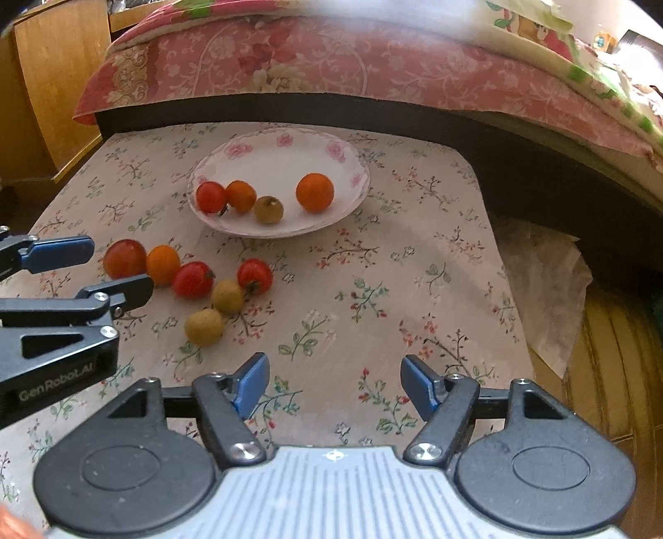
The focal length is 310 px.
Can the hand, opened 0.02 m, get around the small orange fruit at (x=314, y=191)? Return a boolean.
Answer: False
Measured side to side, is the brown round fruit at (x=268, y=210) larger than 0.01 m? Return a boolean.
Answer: True
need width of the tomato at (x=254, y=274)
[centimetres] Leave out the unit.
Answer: 2.9
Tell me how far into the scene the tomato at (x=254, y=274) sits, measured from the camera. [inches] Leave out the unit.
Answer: 9.1
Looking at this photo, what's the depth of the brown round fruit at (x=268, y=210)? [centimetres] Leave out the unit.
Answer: 26.4
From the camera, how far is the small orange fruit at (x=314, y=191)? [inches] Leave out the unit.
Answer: 10.6
